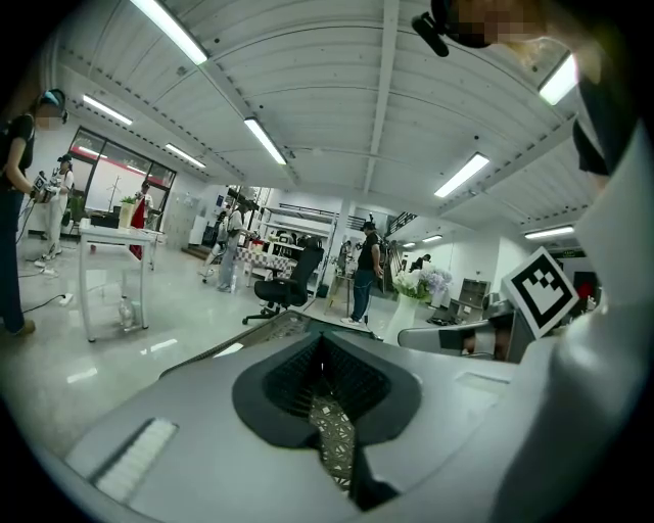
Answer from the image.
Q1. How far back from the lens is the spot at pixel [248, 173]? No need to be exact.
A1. approx. 4.0 m

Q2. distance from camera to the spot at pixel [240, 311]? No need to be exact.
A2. approx. 1.9 m

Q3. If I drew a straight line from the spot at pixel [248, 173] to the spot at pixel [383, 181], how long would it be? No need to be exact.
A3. approx. 3.8 m

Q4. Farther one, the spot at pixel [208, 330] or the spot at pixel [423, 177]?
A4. the spot at pixel [423, 177]

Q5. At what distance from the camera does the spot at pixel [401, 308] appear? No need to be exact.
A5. approx. 0.5 m

